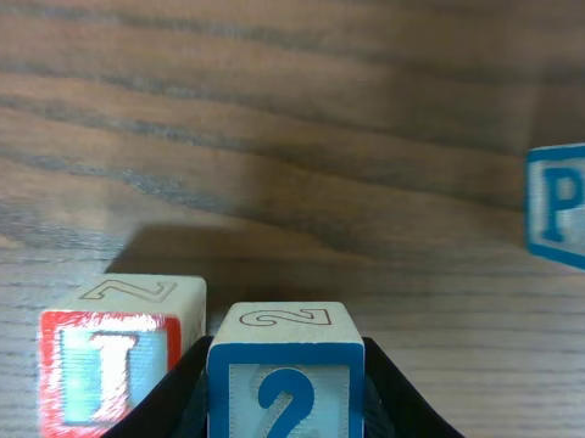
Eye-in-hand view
Prompt: Is the spot at pixel (245, 167) at less than 46 millimetres from the camera? (yes/no)
Response: no

Prompt: Give the depth of the spot at pixel (7, 173) relative to the camera. [millimeters]
Response: 105

Prompt: What's the camera's distance to the spot at pixel (210, 134)? [millimeters]
Response: 106

Prompt: What distance separates the spot at pixel (393, 198) from the spot at pixel (94, 102)? [millimeters]
Response: 85

Prompt: Q: distance between the spot at pixel (461, 344) and the spot at pixel (444, 82)? [millimeters]
Response: 75

Prompt: what's the real distance the spot at pixel (7, 173) to the spot at pixel (210, 134)
[millimeters]
Response: 56

Prompt: If I'm looking through this camera, how far away is the spot at pixel (461, 344)? [millimeters]
Response: 116

Prompt: Please tell me the depth of the spot at pixel (444, 82) as seen from the camera. [millimeters]
Response: 108

